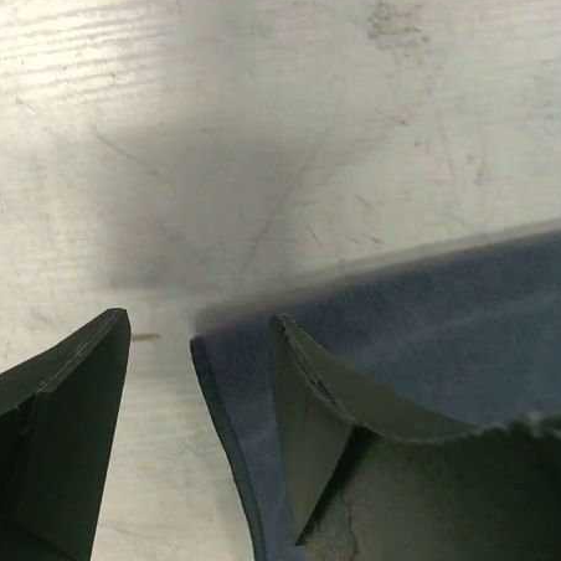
Distance from the claw tips to the slate towel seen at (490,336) is estimated at 11.5 centimetres.
